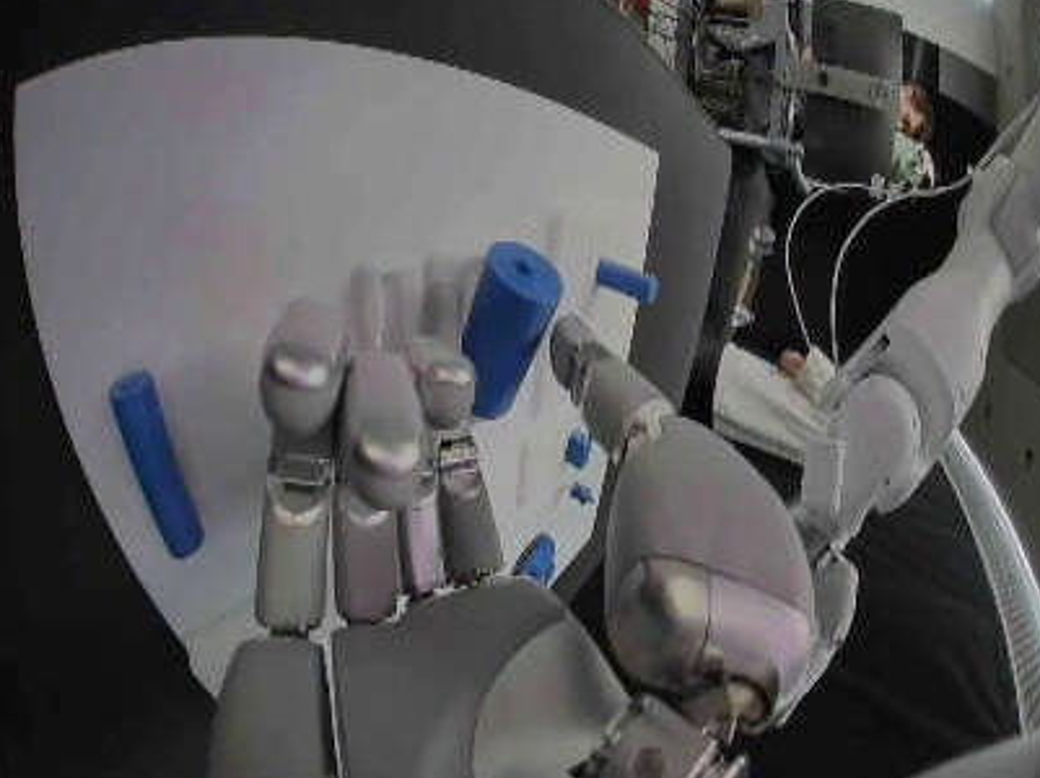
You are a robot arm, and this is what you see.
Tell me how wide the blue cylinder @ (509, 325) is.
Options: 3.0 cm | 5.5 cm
3.0 cm
